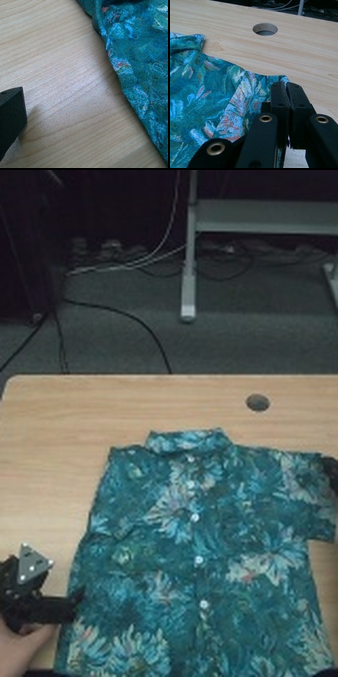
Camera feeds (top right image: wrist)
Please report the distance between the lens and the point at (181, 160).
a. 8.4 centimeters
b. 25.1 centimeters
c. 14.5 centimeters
c
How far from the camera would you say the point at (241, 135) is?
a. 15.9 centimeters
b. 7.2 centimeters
a
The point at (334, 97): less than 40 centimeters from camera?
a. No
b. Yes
b
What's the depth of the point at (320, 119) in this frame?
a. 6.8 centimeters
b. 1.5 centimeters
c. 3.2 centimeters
a
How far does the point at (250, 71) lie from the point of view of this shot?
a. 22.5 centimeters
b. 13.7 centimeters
a
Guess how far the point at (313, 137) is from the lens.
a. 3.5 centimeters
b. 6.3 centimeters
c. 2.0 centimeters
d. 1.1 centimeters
b
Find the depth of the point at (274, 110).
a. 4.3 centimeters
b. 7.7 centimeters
b
